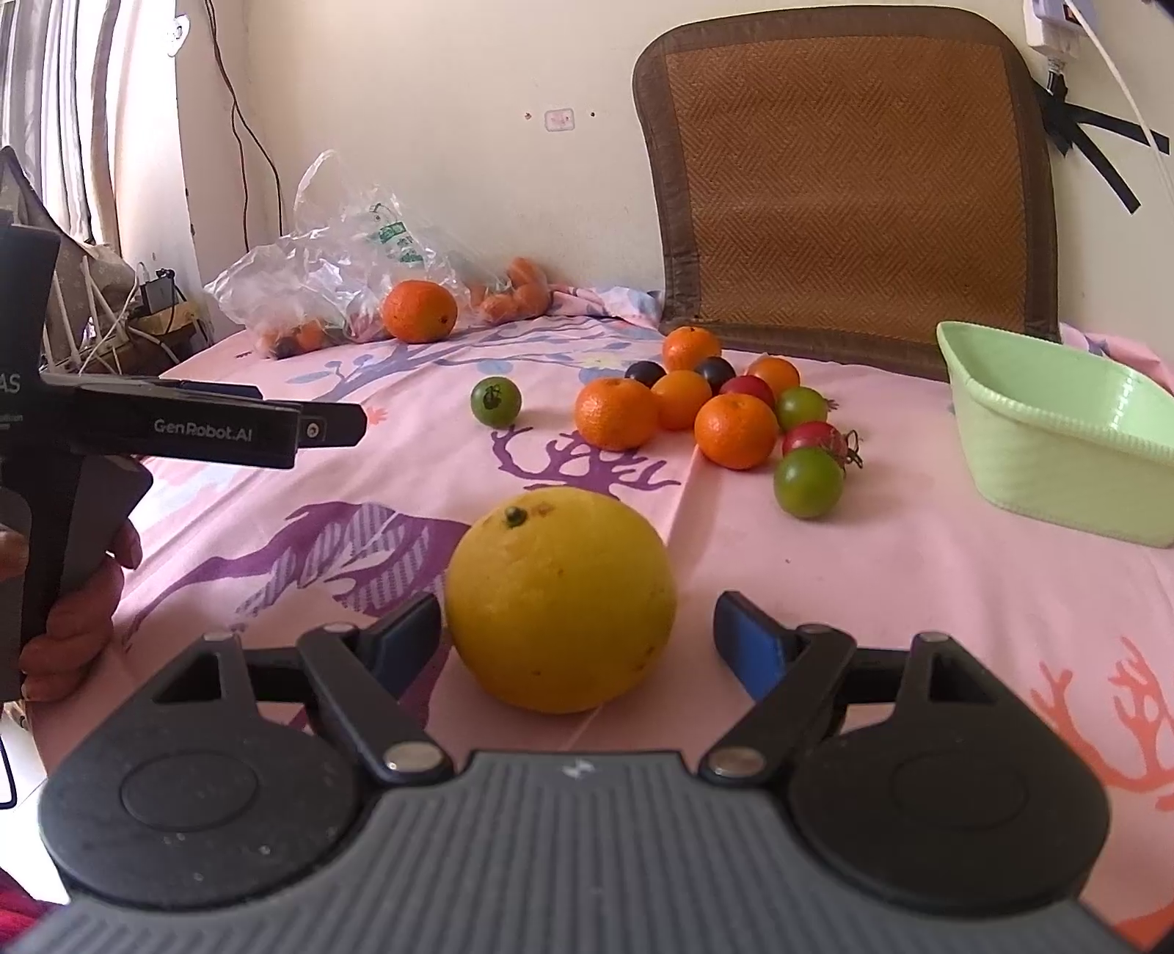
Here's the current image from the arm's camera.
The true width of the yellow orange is 59 millimetres.
